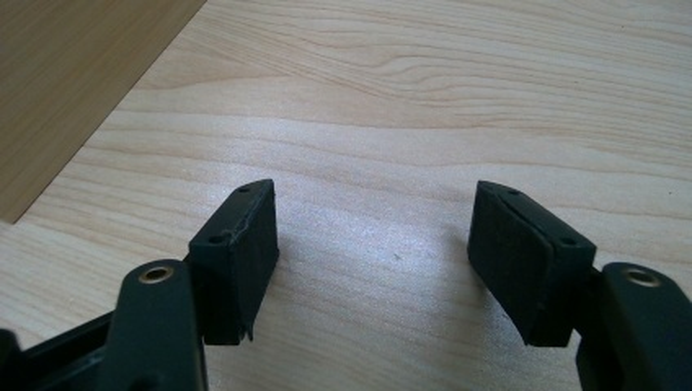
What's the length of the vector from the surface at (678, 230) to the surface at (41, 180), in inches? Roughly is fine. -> 8 in
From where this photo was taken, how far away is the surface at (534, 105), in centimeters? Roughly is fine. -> 14 cm
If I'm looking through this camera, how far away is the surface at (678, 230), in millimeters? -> 111 mm
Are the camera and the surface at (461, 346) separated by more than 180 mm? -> nope
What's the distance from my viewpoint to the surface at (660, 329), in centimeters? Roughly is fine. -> 5 cm
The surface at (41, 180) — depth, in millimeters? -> 115 mm
